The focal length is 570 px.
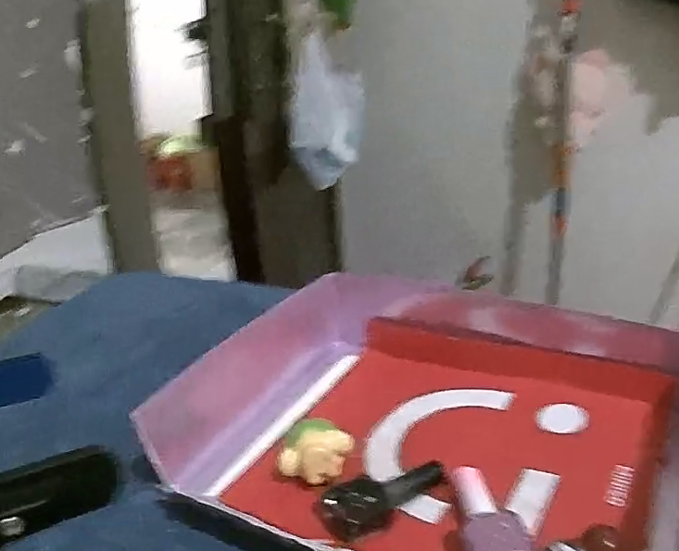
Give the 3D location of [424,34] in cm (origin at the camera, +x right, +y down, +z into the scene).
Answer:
(18.5, -63.8, 138.6)

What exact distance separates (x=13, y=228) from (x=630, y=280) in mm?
1346

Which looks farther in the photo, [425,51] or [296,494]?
[425,51]

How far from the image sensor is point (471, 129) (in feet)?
4.630

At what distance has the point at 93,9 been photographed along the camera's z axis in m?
2.104

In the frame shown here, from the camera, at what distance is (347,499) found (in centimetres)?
29.7

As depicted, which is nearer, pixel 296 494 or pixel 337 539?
pixel 337 539

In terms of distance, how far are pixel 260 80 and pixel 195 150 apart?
3.645m

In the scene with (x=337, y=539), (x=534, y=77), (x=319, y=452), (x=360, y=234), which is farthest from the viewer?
(x=360, y=234)

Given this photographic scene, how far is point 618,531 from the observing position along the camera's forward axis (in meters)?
0.263

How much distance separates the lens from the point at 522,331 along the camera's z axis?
40.2 cm

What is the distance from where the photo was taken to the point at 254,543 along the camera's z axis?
0.994 ft

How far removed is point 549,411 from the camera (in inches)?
14.64

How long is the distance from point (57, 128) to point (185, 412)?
0.713 metres

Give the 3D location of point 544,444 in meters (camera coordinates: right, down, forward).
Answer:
(0.134, 0.110, 0.343)

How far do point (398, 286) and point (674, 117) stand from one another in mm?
1032

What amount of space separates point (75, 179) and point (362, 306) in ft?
2.213

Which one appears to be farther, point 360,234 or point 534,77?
point 360,234

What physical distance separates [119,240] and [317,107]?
1.706 metres

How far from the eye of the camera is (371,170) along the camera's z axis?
162.6 cm

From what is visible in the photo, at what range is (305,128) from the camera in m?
1.071

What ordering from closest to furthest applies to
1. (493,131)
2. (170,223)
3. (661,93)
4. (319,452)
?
(319,452) → (661,93) → (493,131) → (170,223)

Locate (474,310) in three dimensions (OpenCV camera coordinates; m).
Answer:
(0.102, 0.026, 0.420)
